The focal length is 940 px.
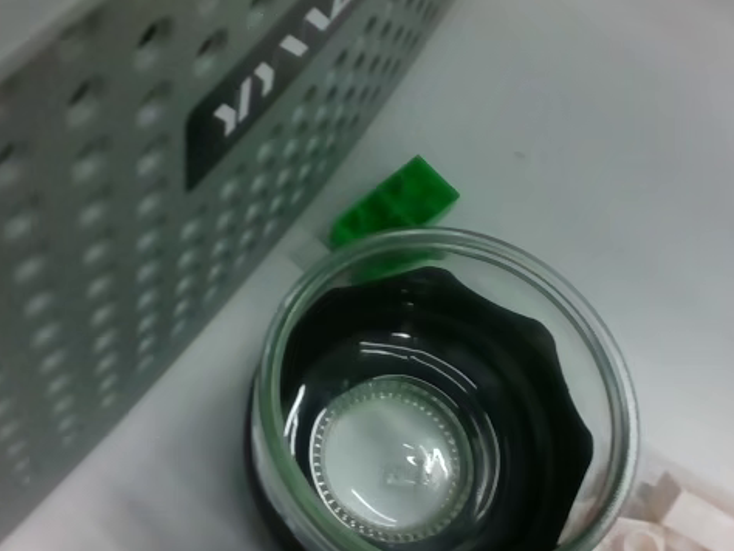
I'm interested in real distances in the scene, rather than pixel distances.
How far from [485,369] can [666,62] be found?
5.30 inches

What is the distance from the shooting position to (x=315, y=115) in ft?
0.582

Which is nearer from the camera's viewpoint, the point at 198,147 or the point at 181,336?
the point at 198,147

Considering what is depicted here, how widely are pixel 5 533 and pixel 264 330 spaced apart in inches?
3.00

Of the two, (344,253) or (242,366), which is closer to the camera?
(344,253)

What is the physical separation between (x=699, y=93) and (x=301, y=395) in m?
0.163

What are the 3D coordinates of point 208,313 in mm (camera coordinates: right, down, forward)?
(-35, 8, 206)

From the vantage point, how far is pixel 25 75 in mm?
81

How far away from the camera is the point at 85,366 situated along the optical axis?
0.500ft

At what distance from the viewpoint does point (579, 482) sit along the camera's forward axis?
0.194 metres

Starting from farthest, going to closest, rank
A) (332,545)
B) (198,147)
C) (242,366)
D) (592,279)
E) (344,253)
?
(592,279) > (242,366) > (344,253) > (332,545) > (198,147)

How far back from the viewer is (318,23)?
0.473 ft

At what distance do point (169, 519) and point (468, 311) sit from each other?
81 millimetres

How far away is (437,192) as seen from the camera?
0.248 meters

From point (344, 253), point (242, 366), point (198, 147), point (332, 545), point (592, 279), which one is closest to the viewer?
point (198, 147)

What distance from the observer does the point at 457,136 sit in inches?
10.61

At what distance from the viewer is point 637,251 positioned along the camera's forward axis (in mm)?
266

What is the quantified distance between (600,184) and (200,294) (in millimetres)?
135

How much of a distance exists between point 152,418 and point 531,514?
0.287 ft

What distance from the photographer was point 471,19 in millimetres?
289

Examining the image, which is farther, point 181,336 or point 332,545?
point 181,336

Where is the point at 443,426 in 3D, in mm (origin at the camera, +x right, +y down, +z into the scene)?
(19, 37, 230)

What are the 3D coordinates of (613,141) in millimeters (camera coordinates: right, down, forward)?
(71, -39, 281)
